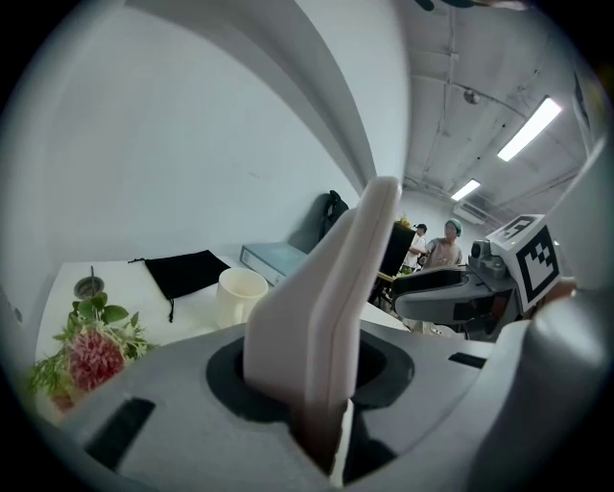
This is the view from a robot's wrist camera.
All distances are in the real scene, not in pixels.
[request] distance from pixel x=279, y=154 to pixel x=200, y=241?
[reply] 422 millimeters.
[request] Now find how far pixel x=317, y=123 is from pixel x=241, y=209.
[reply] 529 millimeters.
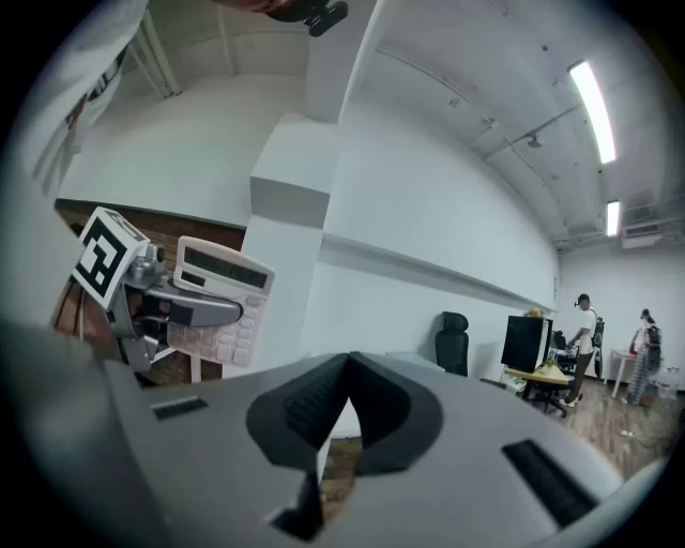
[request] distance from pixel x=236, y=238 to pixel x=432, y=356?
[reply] 1790 millimeters.
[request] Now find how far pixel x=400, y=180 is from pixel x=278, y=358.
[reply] 1392 millimeters.
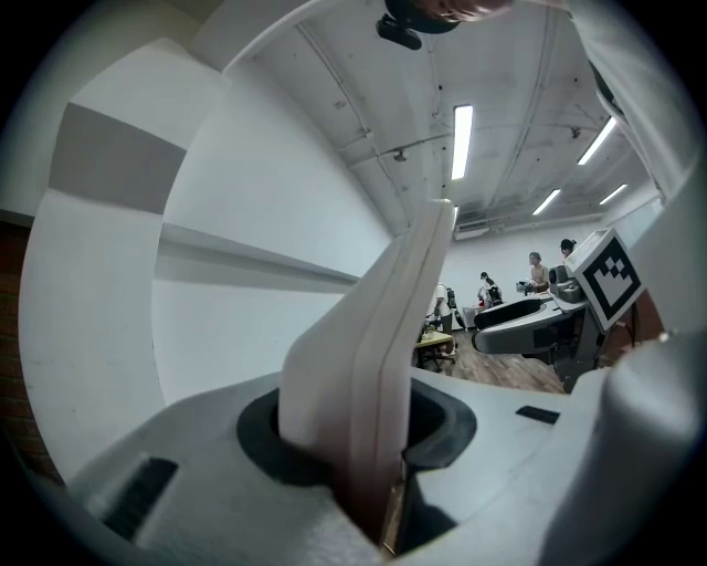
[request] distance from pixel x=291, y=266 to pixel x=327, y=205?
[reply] 665 millimeters.
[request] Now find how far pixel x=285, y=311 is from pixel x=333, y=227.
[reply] 799 millimeters.
